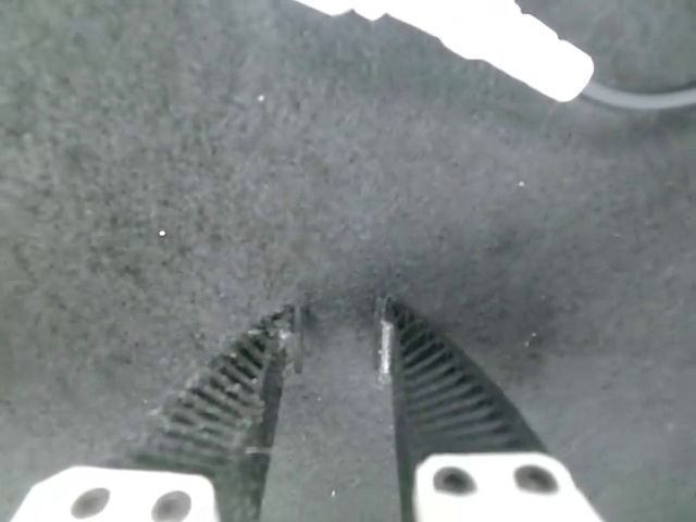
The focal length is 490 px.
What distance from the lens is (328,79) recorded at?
0.10 meters

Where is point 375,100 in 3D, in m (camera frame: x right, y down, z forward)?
(0.007, -0.032, 0.103)

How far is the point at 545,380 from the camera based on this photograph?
0.14 metres

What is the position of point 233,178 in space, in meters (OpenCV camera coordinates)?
(-0.024, -0.017, 0.111)

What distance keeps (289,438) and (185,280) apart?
5.8 cm

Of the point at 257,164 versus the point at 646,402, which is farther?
the point at 646,402

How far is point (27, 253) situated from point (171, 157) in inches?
1.78

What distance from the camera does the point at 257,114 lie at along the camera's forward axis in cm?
10.5

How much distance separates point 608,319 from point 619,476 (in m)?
0.06

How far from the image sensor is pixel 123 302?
0.13m

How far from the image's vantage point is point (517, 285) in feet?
0.40

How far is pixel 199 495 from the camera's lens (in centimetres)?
7.2

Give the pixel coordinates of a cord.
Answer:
(489,26)

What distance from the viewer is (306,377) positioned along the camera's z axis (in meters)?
0.14

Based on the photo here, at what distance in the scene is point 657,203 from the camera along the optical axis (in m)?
0.11

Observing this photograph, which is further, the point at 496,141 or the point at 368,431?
the point at 368,431

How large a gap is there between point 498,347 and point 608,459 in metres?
0.06

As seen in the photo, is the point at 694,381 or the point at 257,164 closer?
the point at 257,164
